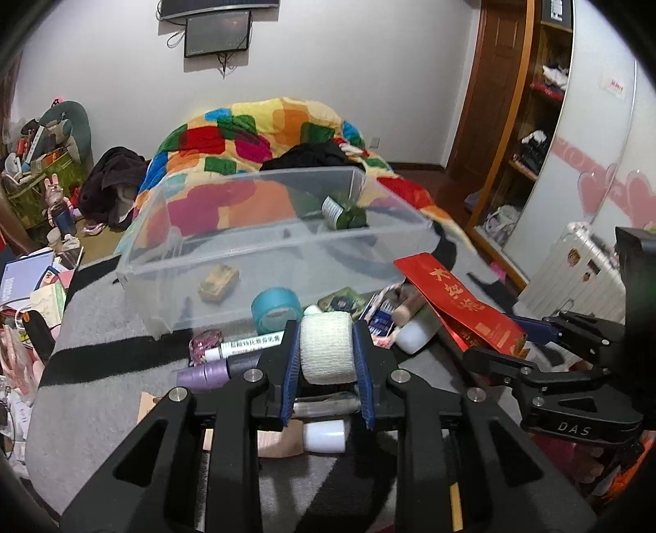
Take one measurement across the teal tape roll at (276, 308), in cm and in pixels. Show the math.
Physical size ≈ 3.7 cm
Edges: (252, 316), (299, 302)
Size in pixels = √((299 - 252)² + (316 - 302)²) = 49 px
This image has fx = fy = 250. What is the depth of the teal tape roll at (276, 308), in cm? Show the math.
Depth = focal length × physical size / size in pixels = 250 × 3.7 / 49 = 18.9 cm
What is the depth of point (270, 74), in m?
1.270
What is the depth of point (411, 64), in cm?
145.4
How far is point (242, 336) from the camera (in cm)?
18.9
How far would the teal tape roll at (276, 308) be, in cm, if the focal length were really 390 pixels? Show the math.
Depth = focal length × physical size / size in pixels = 390 × 3.7 / 49 = 29.4 cm
